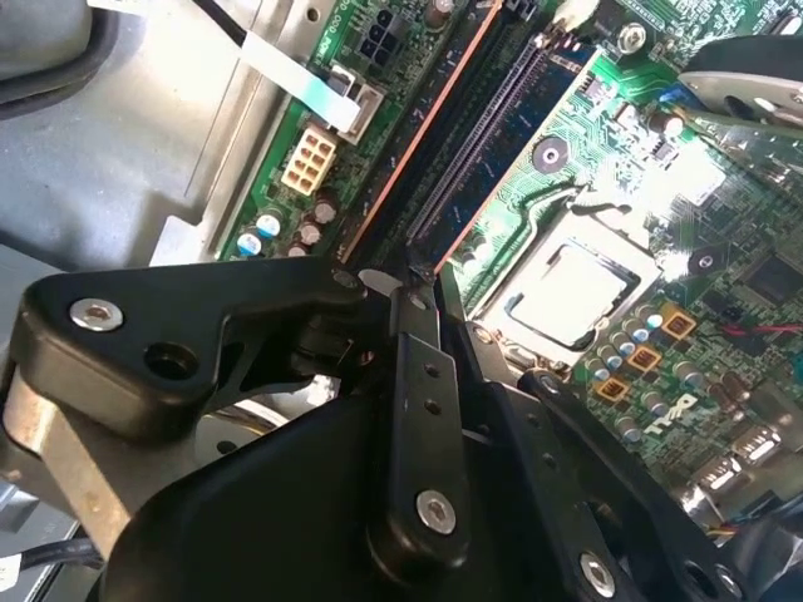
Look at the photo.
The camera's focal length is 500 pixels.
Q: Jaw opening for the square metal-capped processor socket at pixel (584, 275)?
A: 5.5 cm
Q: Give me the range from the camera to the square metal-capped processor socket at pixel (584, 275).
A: 18.1 cm
